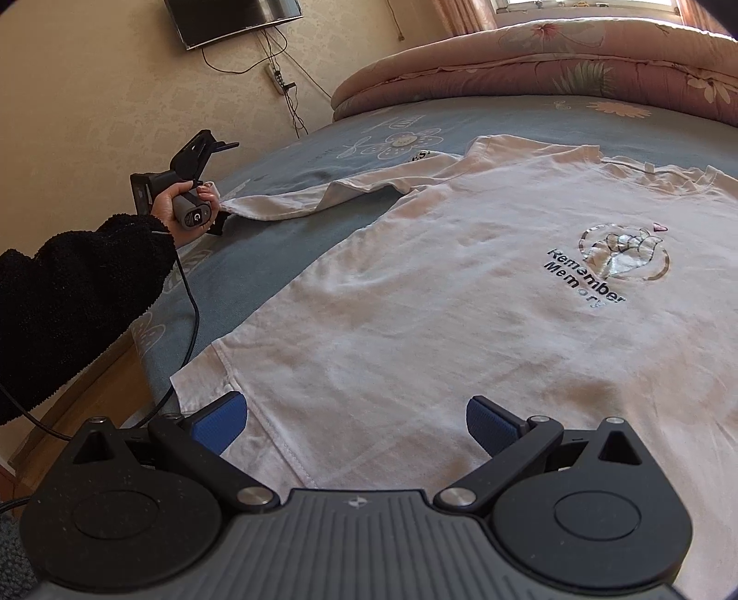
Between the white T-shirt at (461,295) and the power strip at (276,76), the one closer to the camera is the white T-shirt.
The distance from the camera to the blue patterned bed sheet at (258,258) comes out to 405 millimeters.
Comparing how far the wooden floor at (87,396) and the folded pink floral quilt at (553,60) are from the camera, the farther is the wooden floor.
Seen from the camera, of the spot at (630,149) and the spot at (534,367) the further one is the spot at (630,149).
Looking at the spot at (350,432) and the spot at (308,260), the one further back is the spot at (308,260).
